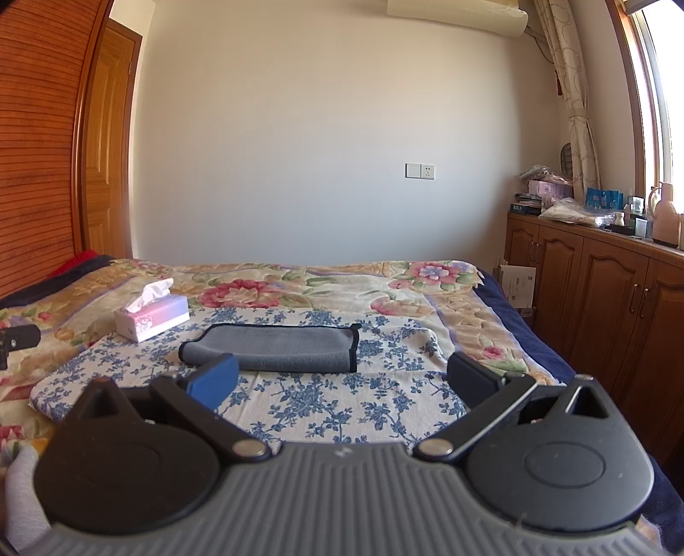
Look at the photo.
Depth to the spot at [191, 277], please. Its depth is about 0.94 m.
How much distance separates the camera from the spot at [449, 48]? Approximately 1.37 m.
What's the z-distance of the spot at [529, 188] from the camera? Estimated at 1.42 m.
